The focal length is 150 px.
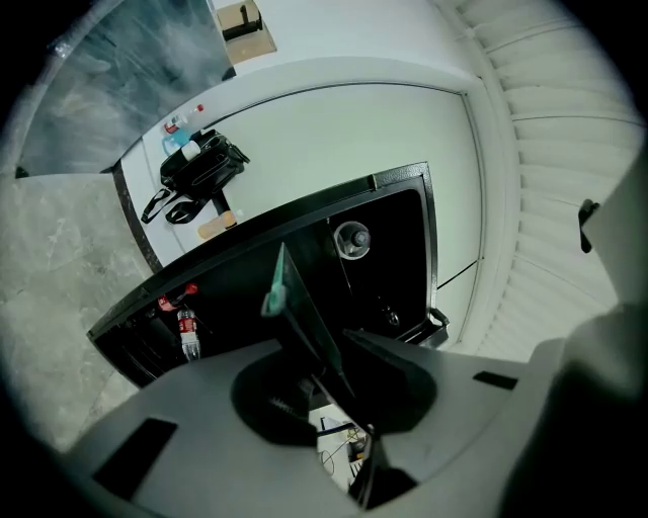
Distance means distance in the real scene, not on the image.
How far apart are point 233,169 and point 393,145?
2.949 feet

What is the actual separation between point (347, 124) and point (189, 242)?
3.298 ft

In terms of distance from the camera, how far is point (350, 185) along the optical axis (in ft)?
0.60

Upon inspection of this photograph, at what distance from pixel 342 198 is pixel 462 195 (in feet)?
4.89

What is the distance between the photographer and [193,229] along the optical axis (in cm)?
54.7

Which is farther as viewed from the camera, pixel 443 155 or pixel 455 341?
pixel 455 341

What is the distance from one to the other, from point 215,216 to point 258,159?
1.238 ft

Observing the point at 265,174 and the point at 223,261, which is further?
the point at 265,174

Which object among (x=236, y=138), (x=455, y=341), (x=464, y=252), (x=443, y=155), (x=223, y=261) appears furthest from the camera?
(x=455, y=341)

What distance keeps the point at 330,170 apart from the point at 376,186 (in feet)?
2.26

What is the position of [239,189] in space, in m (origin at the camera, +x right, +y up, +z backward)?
(-0.454, 0.359, -0.693)

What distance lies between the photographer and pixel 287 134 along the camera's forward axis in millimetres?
652

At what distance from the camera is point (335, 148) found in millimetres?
723

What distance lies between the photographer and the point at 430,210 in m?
0.22

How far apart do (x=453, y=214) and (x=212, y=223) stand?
5.422 feet

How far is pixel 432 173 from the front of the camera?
34.65 inches

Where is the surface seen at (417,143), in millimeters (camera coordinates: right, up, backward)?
(608, 773, -786)

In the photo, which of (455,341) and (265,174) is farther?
(455,341)

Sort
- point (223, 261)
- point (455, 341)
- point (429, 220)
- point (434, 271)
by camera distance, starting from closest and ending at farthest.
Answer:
1. point (223, 261)
2. point (429, 220)
3. point (434, 271)
4. point (455, 341)

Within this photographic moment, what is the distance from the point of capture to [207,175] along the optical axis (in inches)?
17.80

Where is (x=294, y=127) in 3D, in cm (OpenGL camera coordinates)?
(-17.1, 68.6, -64.8)

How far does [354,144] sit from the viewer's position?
2.399ft

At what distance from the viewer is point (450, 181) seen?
0.93 meters
